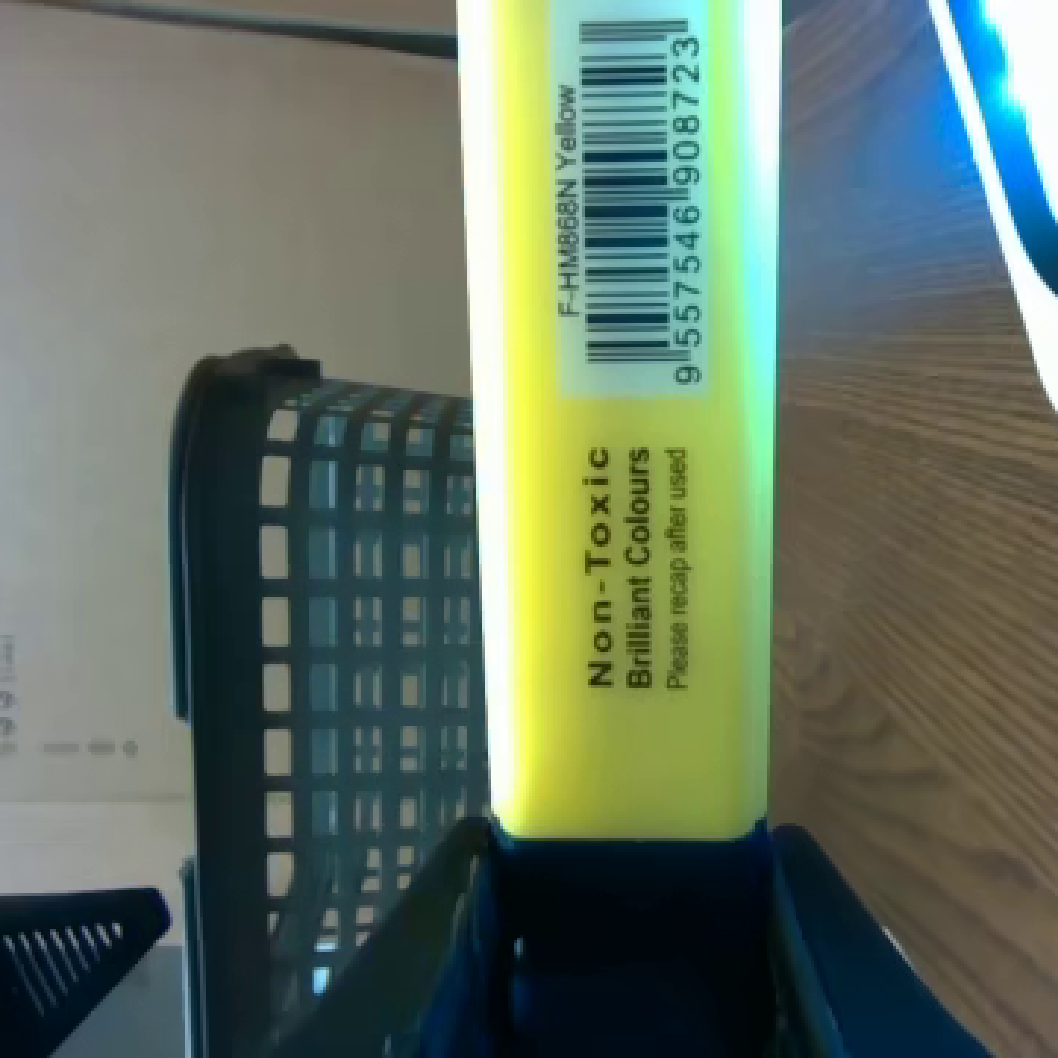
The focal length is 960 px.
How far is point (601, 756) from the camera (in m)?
0.08
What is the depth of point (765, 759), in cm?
8.6
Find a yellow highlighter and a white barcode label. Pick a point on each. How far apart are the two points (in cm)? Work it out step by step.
Yellow highlighter: at (618, 92), depth ≈ 7.4 cm
White barcode label: at (627, 310), depth ≈ 7.7 cm
Offset in the image plane ≈ 1.6 cm
Depth offset = 7.7 − 7.4 = 0.3 cm
Distance = √(offset in the image plane² + depth offset²) = √(1.6² + 0.3²) = 1.6 cm
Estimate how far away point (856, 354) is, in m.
0.35
